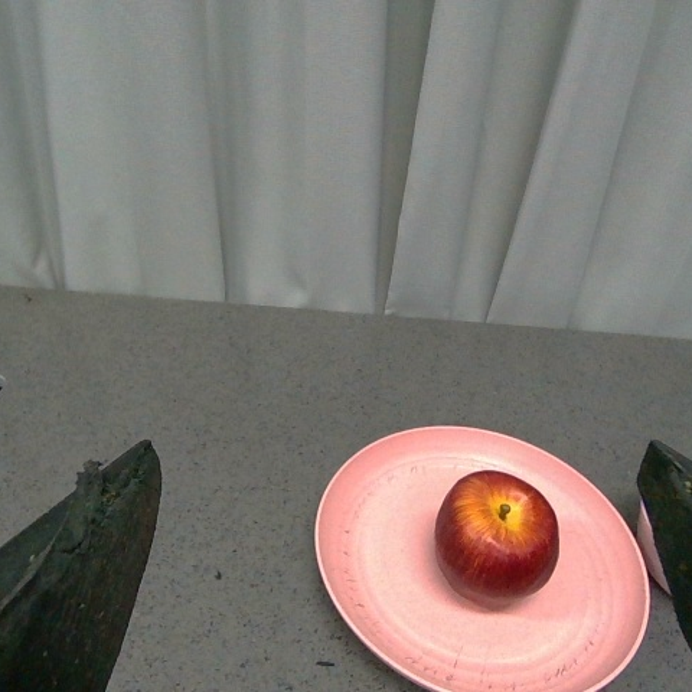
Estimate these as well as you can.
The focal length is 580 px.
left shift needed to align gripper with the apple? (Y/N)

N

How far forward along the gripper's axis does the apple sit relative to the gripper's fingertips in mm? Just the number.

169

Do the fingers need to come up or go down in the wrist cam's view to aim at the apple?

down

